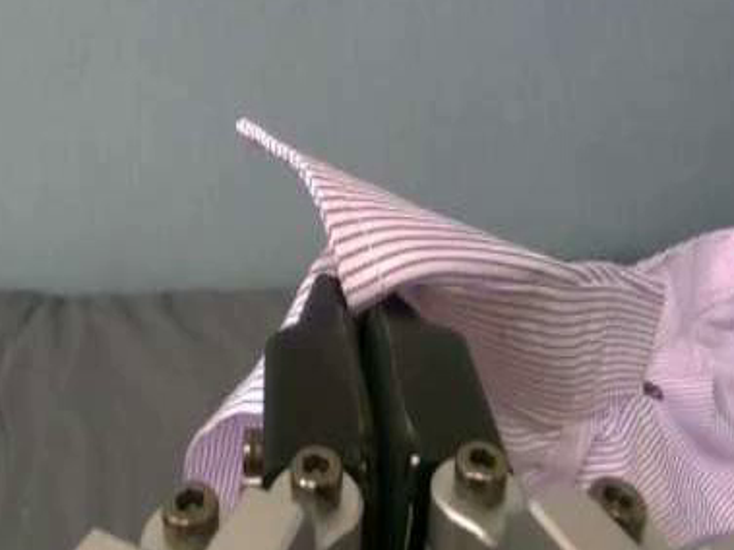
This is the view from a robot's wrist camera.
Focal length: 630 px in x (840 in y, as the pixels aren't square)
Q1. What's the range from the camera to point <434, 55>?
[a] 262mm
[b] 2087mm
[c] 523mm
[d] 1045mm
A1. [c] 523mm

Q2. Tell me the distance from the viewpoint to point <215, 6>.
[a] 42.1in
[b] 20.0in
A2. [b] 20.0in

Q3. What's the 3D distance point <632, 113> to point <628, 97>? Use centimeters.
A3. 1.3cm

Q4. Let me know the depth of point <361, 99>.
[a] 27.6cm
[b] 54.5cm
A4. [b] 54.5cm

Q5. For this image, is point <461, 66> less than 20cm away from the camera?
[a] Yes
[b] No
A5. [b] No

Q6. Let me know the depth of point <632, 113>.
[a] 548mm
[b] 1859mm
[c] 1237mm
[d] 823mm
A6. [a] 548mm

